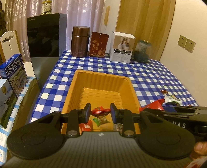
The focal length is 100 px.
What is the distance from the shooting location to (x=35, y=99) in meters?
0.814

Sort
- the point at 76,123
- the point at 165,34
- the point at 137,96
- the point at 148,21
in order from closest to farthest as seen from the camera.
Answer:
1. the point at 76,123
2. the point at 137,96
3. the point at 148,21
4. the point at 165,34

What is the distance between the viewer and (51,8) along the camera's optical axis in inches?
23.14

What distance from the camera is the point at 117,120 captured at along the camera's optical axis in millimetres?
95

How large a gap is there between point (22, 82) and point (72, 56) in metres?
0.515

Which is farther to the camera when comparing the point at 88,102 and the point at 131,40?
the point at 131,40

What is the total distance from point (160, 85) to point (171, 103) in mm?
139

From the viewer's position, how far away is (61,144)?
0.150 ft

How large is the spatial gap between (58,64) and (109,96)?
330 millimetres

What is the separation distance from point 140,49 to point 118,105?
48.1cm

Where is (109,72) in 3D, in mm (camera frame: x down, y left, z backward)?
(-49, -48, -514)

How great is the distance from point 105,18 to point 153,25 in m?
0.524

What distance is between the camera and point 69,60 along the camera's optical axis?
546 millimetres

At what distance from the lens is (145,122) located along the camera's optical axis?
71mm

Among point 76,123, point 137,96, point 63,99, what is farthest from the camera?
point 137,96

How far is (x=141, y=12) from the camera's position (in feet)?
1.754

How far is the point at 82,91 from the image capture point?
0.364 meters

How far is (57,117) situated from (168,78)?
28.63 inches

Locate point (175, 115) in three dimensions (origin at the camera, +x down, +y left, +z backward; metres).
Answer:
(0.048, -0.106, -0.099)

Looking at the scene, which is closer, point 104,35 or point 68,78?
point 68,78

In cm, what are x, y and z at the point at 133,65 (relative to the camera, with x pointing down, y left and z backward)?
(-10.4, -21.9, -61.8)

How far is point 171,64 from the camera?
2.177 feet
